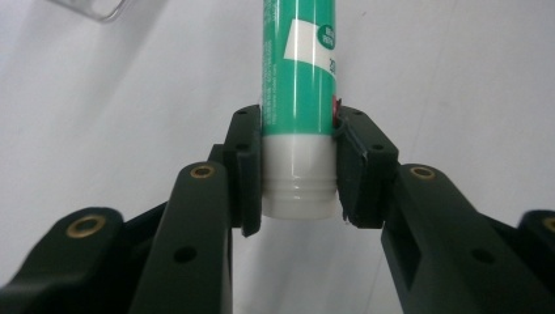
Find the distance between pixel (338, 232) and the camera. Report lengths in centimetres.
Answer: ~14.8 centimetres
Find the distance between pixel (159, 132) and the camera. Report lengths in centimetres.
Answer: ~16.0 centimetres
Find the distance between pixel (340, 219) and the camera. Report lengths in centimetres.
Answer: ~15.0 centimetres
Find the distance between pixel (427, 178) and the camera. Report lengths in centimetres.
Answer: ~7.0 centimetres
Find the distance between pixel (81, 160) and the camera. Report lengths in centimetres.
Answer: ~15.6 centimetres
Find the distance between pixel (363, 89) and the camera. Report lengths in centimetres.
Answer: ~16.8 centimetres
